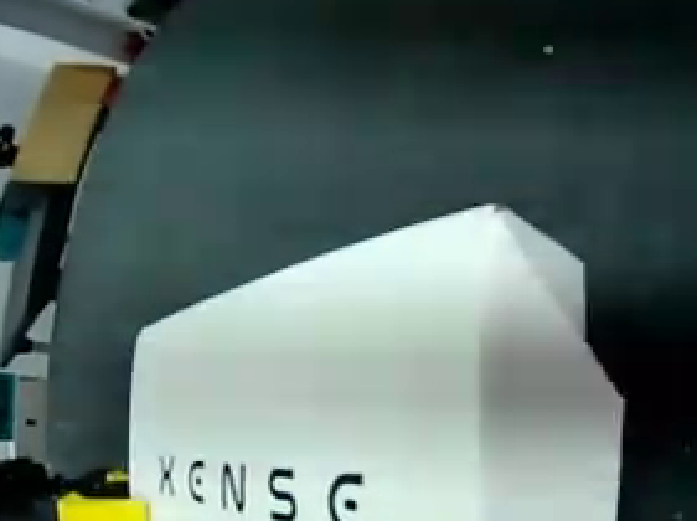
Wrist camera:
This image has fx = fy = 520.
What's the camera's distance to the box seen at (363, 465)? around 10.9 cm
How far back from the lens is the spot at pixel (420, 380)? around 10.4 cm
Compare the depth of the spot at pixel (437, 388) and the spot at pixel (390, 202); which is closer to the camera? the spot at pixel (437, 388)
